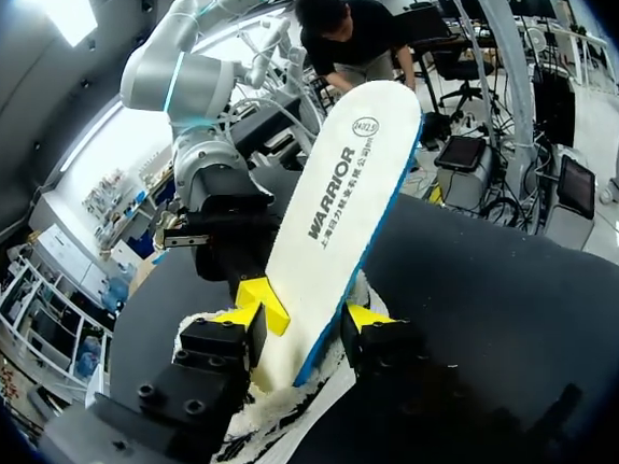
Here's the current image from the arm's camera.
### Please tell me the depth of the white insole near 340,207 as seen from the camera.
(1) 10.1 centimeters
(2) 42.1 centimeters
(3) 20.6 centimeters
(1)

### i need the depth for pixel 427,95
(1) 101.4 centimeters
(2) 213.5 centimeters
(2)

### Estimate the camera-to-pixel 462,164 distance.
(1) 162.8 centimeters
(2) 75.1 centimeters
(2)

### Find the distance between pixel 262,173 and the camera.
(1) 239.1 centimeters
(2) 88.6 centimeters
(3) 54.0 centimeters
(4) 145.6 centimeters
(3)

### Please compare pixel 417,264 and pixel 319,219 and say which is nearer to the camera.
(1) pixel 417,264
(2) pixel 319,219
(2)

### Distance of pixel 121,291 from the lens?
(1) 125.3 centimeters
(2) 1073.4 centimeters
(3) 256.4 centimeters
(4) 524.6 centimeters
(3)

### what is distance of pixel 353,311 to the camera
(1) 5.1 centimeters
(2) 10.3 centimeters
(2)

